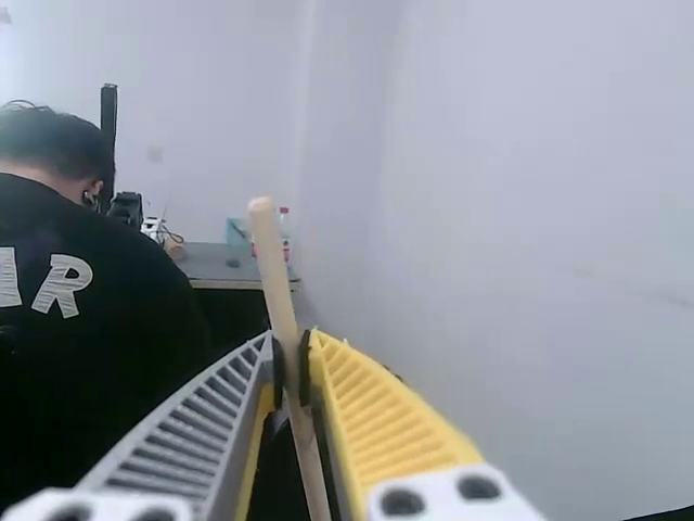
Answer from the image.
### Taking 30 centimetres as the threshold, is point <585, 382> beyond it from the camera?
Yes.

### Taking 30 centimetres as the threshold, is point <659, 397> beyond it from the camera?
Yes.

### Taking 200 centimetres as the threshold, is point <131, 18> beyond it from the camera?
No.

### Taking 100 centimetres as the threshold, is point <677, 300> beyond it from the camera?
No.

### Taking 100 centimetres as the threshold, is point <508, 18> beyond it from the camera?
No.

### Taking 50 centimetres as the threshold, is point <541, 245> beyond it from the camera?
Yes.

